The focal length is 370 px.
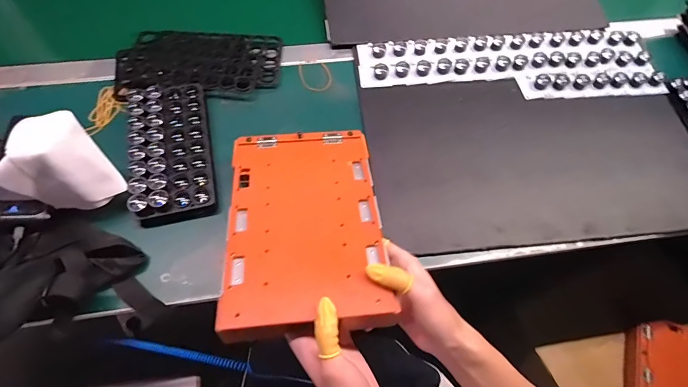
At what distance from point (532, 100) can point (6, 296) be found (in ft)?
2.371

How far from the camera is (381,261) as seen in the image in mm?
381

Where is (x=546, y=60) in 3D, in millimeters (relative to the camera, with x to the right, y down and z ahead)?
(321, -211, 591)

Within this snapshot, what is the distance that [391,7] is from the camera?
679 millimetres

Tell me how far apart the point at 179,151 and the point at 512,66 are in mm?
513

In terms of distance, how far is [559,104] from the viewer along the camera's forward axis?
0.566m

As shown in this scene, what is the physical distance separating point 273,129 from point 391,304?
322mm

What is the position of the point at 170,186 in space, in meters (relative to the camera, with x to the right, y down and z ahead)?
(-0.216, -0.008, 0.464)

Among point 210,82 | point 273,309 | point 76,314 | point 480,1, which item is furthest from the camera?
point 480,1

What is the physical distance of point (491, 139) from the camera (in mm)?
528

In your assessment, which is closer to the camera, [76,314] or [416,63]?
[76,314]

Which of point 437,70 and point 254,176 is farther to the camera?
point 437,70

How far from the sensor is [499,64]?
585mm

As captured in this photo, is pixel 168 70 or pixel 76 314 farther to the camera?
pixel 168 70

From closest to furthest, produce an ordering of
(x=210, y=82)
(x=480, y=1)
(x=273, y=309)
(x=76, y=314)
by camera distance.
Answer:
(x=273, y=309), (x=76, y=314), (x=210, y=82), (x=480, y=1)

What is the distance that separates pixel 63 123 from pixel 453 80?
0.513m

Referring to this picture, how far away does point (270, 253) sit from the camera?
14.94 inches

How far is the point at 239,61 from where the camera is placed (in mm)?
567

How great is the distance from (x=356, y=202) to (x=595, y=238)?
0.314m

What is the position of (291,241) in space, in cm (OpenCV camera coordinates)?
(-5.4, 5.1, 38.9)

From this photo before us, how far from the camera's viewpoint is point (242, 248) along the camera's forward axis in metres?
0.382

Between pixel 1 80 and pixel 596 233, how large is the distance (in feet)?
2.817

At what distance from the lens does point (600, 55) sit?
23.22 inches
